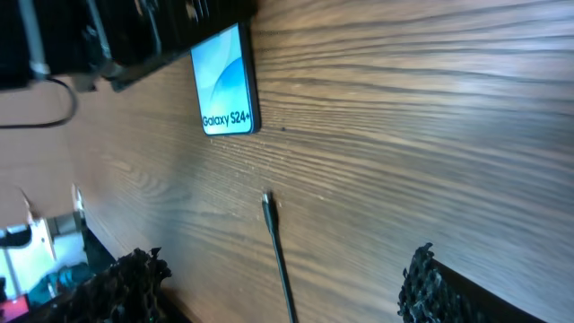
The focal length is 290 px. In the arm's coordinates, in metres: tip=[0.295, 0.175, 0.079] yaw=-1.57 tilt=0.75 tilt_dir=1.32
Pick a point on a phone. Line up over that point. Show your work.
Phone: pixel (221, 57)
Where the gripper would land: (396, 191)
Offset right in the image ≈ -0.147 m
Offset up in the image ≈ 0.078 m
Image right, in the arm's axes = (cos(yaw), sin(yaw)) = (cos(-1.57), sin(-1.57)) = (0.001, -1.000)
Image up, in the arm's axes = (-sin(yaw), cos(yaw)) = (1.000, 0.001)
Move = offset right × image right + offset up × image up = -0.147 × (0.001, -1.000) + 0.078 × (1.000, 0.001) = (0.078, 0.147) m
New position = tip + move = (0.295, 0.175) + (0.078, 0.147) = (0.373, 0.322) m
Distance to move = √(0.078² + 0.147²) = 0.166 m
Lined up to begin with (within 0.02 m)? 0.166 ≥ 0.02, so no
